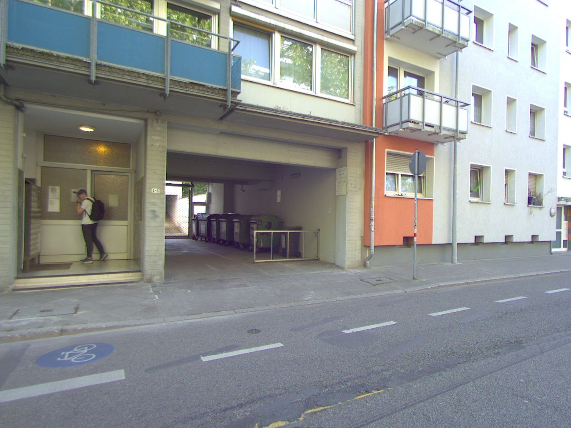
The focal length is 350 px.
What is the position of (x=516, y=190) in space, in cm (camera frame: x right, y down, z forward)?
(934, -89, 1365)

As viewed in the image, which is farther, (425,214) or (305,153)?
(425,214)

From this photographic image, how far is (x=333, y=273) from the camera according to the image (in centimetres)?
915

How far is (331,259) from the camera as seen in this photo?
10.8m

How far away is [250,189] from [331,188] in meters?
6.80

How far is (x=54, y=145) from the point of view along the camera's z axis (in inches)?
356

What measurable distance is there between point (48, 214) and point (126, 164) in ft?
6.95

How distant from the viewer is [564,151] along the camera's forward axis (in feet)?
51.9

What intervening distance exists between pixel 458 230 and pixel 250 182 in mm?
9331

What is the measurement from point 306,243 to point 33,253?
7546 millimetres

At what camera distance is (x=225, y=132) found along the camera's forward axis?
29.5ft

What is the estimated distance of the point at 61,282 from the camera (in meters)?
7.19

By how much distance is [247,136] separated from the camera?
9228 millimetres

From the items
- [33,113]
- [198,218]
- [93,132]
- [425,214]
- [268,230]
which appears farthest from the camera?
[198,218]

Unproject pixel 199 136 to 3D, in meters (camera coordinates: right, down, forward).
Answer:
(-2.06, -1.81, 8.64)

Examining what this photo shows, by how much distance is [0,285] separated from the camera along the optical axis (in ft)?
21.6

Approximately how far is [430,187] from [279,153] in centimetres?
533

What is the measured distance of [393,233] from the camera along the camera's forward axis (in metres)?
10.6

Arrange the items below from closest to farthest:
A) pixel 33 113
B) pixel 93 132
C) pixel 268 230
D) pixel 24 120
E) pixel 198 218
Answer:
pixel 33 113
pixel 24 120
pixel 93 132
pixel 268 230
pixel 198 218

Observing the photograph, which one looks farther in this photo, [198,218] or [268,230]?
[198,218]

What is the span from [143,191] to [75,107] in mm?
1983

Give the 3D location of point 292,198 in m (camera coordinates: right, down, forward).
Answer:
(0.27, -0.57, 13.14)

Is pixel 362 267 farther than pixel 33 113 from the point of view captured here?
Yes
